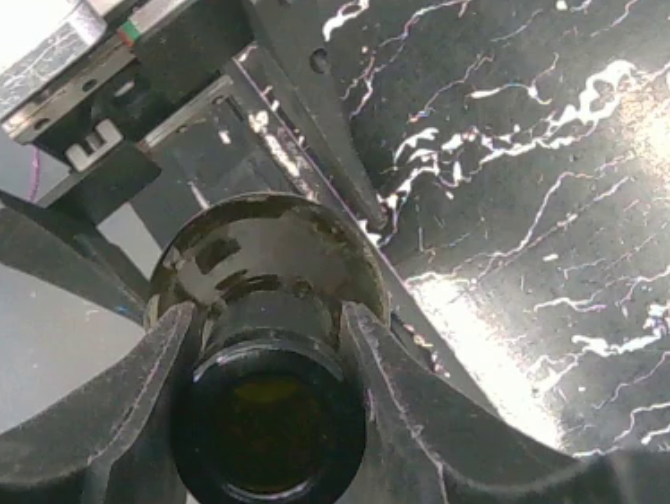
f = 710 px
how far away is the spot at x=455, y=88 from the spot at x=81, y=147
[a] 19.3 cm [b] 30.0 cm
[b]
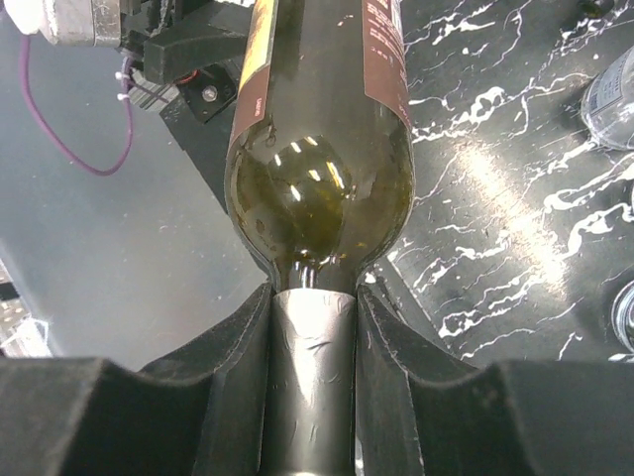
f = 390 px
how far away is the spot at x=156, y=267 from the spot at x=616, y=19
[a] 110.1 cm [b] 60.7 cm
[b]
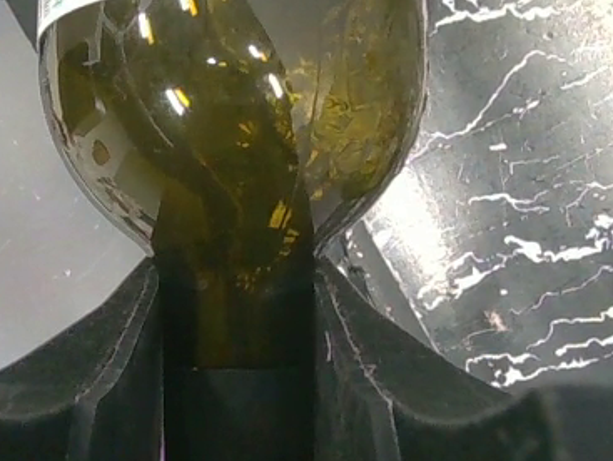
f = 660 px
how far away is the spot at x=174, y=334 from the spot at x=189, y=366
0.6 cm
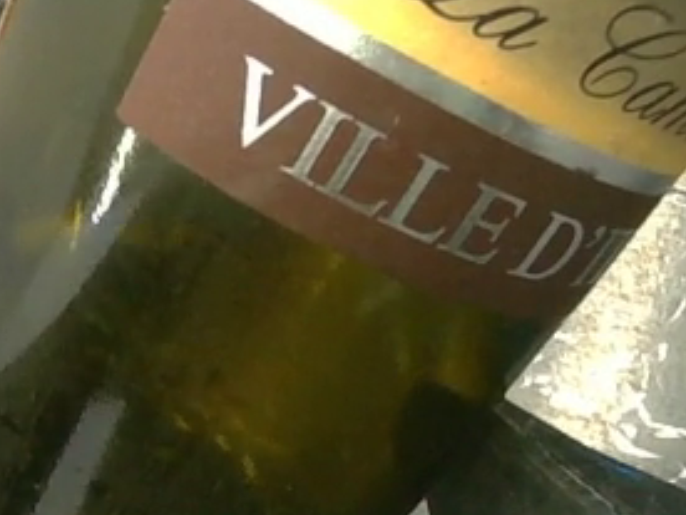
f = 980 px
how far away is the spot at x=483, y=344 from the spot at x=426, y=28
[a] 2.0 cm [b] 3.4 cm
[b]
